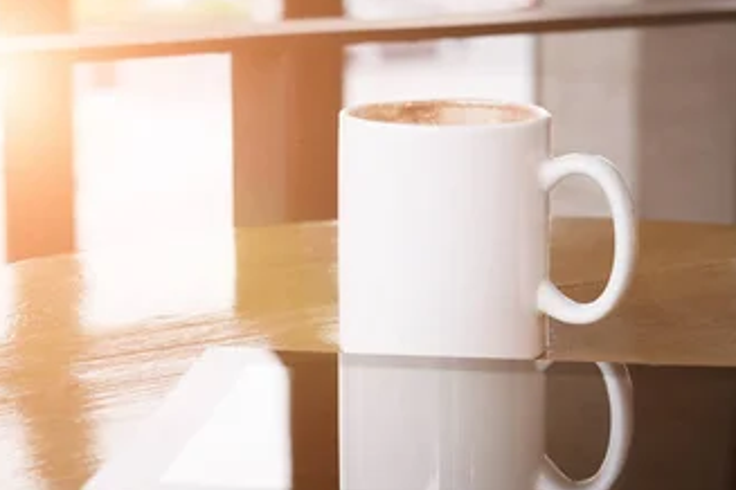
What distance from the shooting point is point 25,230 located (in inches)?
65.1

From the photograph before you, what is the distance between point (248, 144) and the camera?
1.62m

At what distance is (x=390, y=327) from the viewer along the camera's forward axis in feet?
2.31

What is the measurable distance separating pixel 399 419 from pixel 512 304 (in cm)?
10

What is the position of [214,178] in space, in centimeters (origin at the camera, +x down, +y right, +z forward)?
(-58, -133, 1399)

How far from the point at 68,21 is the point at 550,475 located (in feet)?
4.22

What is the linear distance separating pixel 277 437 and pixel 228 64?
3.54 feet

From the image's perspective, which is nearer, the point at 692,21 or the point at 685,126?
the point at 692,21

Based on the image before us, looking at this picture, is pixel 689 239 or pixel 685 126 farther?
pixel 685 126

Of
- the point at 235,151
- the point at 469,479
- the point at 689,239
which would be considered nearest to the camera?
the point at 469,479

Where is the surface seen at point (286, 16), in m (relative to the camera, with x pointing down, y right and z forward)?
(-0.29, -0.10, 2.03)

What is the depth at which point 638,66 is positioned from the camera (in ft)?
12.3

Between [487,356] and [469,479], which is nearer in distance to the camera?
[469,479]

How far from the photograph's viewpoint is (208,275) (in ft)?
3.17

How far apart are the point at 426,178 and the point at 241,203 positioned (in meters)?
0.96

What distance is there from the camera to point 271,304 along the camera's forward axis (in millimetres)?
886

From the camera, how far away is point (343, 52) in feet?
6.14

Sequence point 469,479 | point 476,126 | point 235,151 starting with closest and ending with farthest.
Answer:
point 469,479 → point 476,126 → point 235,151

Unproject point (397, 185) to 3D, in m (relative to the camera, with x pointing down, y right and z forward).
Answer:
(-0.03, 0.01, 0.69)

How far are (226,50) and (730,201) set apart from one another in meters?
2.21

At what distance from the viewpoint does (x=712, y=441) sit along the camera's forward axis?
0.60m

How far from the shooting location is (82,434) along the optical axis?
65 centimetres

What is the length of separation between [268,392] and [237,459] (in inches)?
3.4
